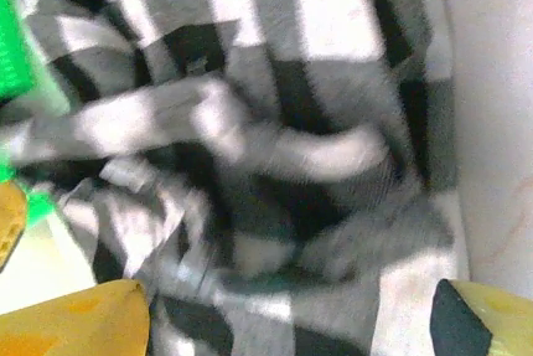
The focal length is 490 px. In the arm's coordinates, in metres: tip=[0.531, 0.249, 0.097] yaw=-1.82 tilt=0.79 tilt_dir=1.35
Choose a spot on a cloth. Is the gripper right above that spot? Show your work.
Cloth: pixel (236, 174)
Spot straight below the gripper: (486, 155)
Gap right in the image ≈ -0.074 m
Gap up in the image ≈ -0.025 m
Image right, in the arm's axes = (cos(yaw), sin(yaw)) = (cos(-1.82), sin(-1.82)) = (-0.247, -0.969)
Image up, in the arm's axes = (-sin(yaw), cos(yaw)) = (0.969, -0.247)
Move = gap right × image right + gap up × image up = -0.074 × (-0.247, -0.969) + (-0.025) × (0.969, -0.247) = (-0.006, 0.078) m
Target = tip + move = (0.531, 0.249) + (-0.006, 0.078) = (0.525, 0.327) m
Distance to move = √((-0.006)² + 0.078²) = 0.078 m
Lined up (within 0.02 m)? 0.078 ≥ 0.02, so no
